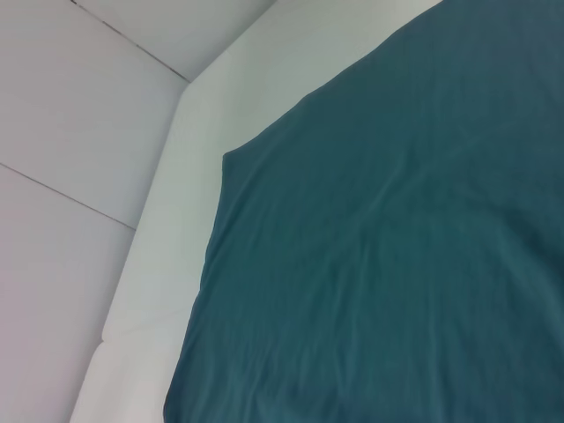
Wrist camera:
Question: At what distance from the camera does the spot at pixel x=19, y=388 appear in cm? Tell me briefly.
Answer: The camera is 81.3 cm from the spot at pixel x=19, y=388.

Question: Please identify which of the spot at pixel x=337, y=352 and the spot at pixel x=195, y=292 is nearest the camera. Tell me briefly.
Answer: The spot at pixel x=337, y=352 is closer.

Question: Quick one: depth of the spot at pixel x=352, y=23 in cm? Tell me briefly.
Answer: It's 71.2 cm away.

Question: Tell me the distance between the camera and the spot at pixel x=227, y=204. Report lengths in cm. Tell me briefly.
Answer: Roughly 74.5 cm.

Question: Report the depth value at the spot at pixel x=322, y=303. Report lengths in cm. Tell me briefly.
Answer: Depth: 48.8 cm.

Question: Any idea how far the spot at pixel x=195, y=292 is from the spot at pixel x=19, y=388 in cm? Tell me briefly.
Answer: Around 34.4 cm, point to point.

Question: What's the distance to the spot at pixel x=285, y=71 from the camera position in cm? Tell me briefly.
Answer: Maybe 81.0 cm.

